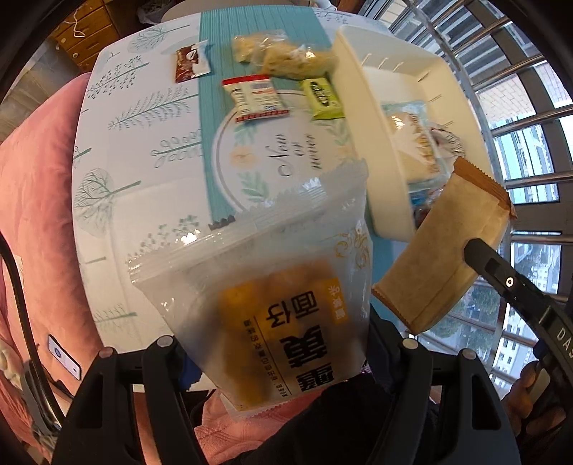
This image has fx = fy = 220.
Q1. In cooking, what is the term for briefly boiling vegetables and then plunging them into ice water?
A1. Blanching

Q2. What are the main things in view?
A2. Table, food packets, white bin, plastic bag, brown package, black grippers

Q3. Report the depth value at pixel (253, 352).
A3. 7.6 centimetres

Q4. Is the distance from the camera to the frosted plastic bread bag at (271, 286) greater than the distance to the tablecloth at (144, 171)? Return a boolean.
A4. False

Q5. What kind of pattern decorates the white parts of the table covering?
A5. It has printed leafy sprigs along with some lettering.

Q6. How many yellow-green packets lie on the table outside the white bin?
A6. One

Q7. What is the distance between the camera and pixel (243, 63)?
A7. 24.8 centimetres

